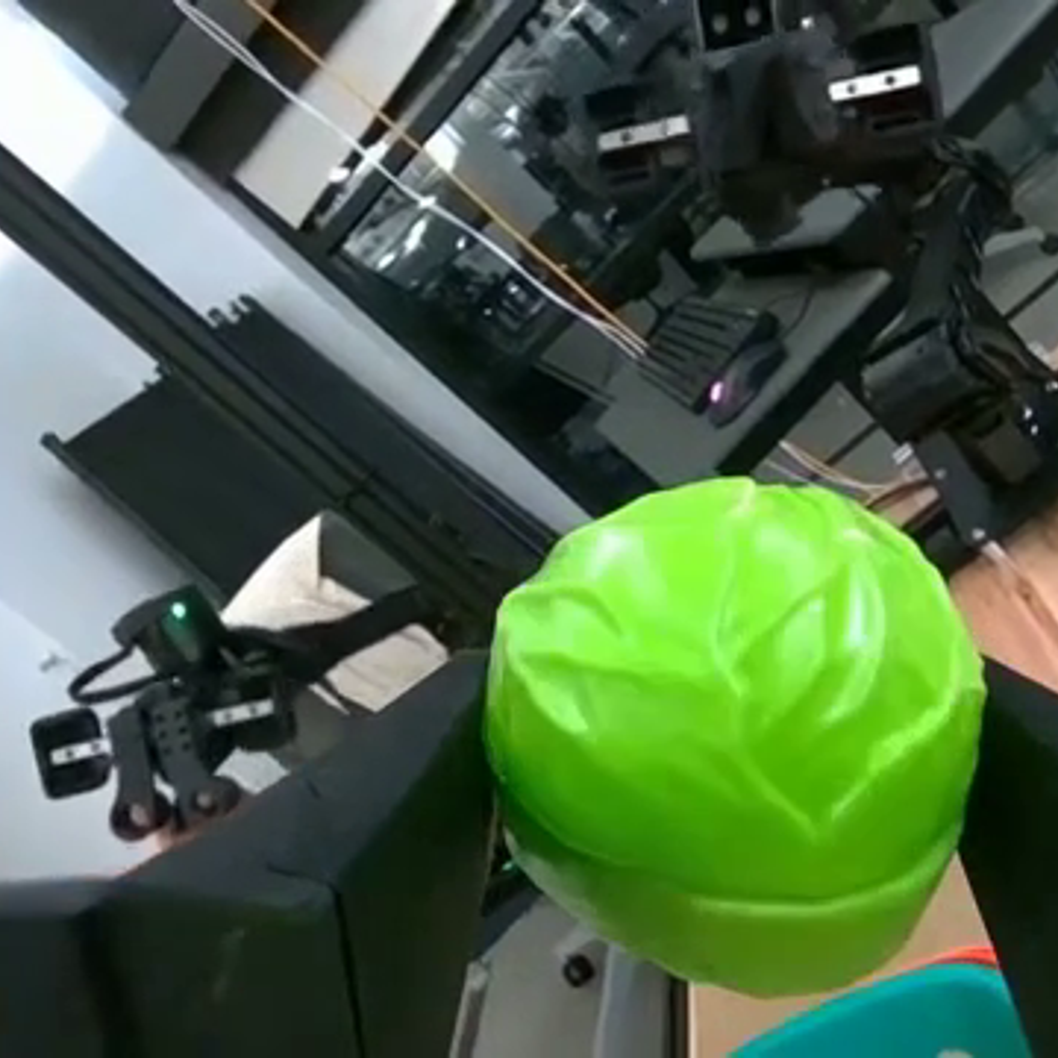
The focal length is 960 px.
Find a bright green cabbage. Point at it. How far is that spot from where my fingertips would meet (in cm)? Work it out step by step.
Where the fingertips would meet: at (727, 691), depth ≈ 10.9 cm
Bright green cabbage: at (730, 724), depth ≈ 8.0 cm
Forward = object depth - fingertip depth = 8.0 - 10.9 = -2.9 cm
Right of the fingertips ≈ -0.3 cm
Down from the fingertips ≈ -0.2 cm
Straight-line distance = √(forward² + right² + down²) = √((-2.9)² + (-0.3)² + (-0.2)²) = 2.9 cm
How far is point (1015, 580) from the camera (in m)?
0.648
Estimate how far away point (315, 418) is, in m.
0.694
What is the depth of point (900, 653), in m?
0.085
